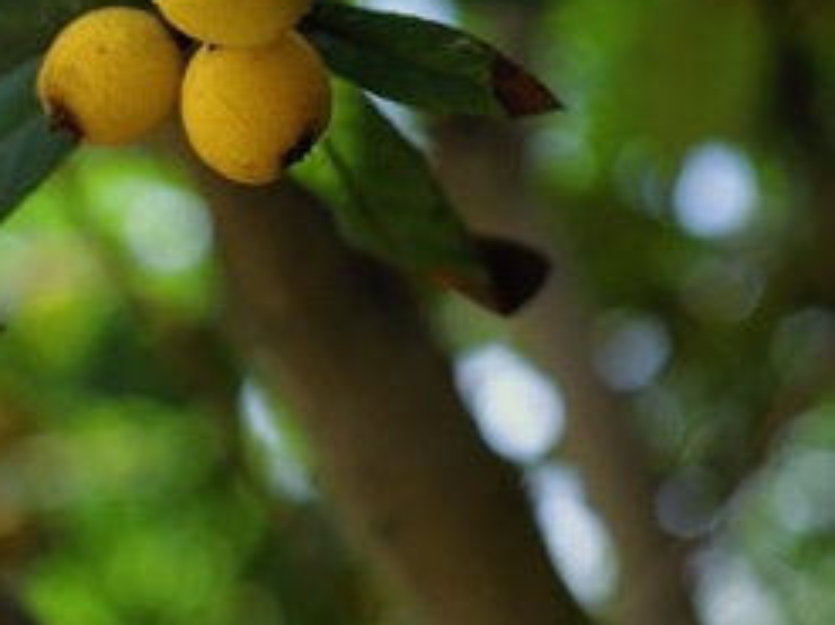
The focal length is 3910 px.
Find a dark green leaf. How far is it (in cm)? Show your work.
Location: (410, 211)
Opposite edges: (326, 136), (518, 305)
Apparent span = sqrt((518 - 326)**2 + (305 - 136)**2) = 256 px
Physical span ~ 5.5 cm
Depth = focal length * physical span / apparent span = 3910 * 5.5 / 256 = 84.0 cm
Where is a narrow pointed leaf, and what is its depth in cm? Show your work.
Location: (424, 62)
Opposite edges: (305, 25), (556, 106)
Apparent span = sqrt((556 - 305)**2 + (106 - 25)**2) = 264 px
Physical span ~ 5.1 cm
Depth = focal length * physical span / apparent span = 3910 * 5.1 / 264 = 75.5 cm
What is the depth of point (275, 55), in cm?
70.3
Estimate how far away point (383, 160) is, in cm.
83.2
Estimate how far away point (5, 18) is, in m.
0.87
